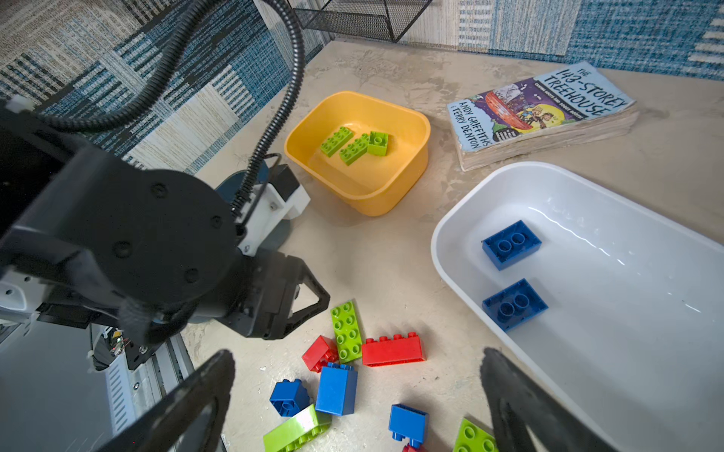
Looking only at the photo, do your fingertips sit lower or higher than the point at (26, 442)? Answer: Higher
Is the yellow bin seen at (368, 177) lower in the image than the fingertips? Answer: No
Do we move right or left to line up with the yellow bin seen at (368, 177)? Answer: right
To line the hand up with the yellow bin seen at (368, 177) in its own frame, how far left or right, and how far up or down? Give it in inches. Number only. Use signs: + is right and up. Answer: [0.6, -1.7]
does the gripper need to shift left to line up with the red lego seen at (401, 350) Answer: No
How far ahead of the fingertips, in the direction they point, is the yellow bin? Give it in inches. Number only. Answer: 14.6
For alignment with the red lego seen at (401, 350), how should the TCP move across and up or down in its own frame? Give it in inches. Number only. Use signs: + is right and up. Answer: [1.7, -5.6]
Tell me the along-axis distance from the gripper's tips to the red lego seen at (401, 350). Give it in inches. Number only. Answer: 4.8
